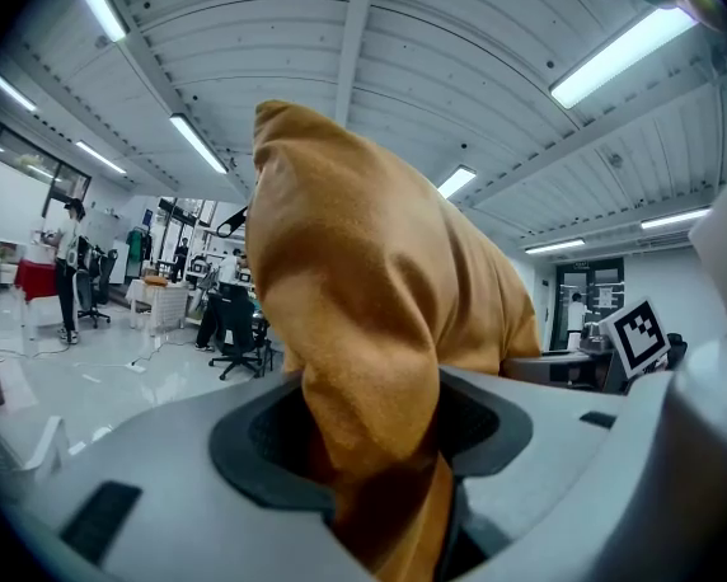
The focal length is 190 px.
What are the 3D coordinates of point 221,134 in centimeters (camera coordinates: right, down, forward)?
(-182.6, -192.2, 164.4)

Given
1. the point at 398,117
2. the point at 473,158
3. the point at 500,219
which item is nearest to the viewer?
the point at 398,117

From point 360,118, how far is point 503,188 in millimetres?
1855

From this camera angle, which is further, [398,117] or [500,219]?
[500,219]

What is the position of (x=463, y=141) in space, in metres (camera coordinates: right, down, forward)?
(1.016, -1.525, 1.479)

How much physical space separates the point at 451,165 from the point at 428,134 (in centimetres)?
57.7

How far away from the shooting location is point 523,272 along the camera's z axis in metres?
3.442

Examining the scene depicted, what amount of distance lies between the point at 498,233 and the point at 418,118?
309.3cm

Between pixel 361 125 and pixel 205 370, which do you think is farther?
pixel 205 370

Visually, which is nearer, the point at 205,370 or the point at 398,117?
the point at 398,117

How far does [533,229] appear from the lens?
2786 mm

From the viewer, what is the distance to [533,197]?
194.4 cm

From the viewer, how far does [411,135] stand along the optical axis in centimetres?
157.4

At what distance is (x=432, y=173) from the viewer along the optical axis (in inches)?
84.00

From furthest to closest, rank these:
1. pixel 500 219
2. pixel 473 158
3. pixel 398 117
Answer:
pixel 500 219
pixel 473 158
pixel 398 117

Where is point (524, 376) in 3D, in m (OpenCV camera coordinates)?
(0.166, 0.094, 0.156)

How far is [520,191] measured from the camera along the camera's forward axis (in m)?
1.927

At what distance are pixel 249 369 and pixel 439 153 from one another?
3.407 meters

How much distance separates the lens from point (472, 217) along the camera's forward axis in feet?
9.847

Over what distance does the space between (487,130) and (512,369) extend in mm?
2171

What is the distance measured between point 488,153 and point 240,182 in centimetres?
384.5

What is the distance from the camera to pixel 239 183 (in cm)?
280.8

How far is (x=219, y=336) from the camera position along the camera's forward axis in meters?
1.813
